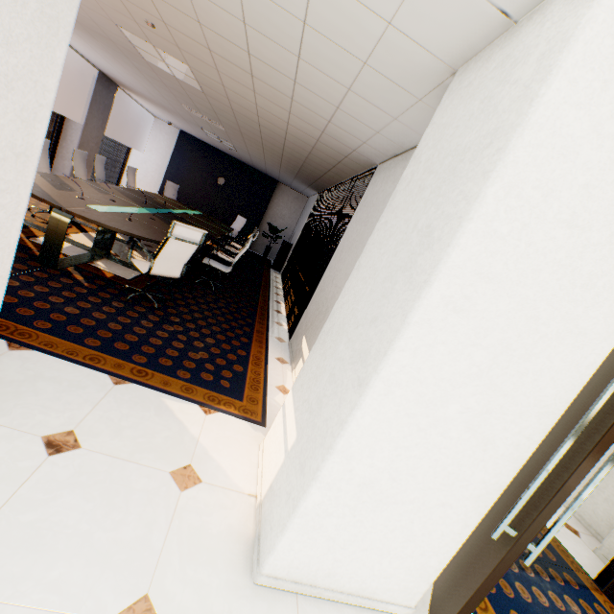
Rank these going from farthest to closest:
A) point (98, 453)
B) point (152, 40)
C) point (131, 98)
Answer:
1. point (131, 98)
2. point (152, 40)
3. point (98, 453)

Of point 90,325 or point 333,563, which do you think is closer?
point 333,563

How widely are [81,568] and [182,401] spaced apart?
4.30 ft

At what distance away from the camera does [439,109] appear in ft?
6.25

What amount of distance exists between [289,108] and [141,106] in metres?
9.22

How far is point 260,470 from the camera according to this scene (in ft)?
7.39

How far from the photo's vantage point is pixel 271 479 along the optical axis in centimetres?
200

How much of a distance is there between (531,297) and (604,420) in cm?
65

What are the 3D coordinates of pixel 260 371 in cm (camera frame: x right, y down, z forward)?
(-56, 78, 369)

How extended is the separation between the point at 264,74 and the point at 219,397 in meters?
3.41

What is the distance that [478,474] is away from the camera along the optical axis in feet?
5.13

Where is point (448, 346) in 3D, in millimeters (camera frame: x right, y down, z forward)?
(614, 173, 1331)

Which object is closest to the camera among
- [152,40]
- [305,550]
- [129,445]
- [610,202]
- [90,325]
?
[610,202]

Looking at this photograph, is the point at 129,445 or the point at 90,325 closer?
the point at 129,445

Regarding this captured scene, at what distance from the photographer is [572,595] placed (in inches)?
103

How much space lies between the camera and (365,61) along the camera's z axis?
227 cm

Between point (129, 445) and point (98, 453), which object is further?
point (129, 445)

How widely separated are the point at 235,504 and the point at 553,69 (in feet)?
8.61

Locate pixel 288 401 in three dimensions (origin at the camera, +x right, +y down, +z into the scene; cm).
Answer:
(-14, 72, 235)

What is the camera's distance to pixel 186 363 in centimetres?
314

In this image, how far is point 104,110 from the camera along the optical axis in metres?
8.56

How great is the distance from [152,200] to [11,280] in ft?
16.0

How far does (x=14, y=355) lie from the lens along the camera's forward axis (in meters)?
2.24
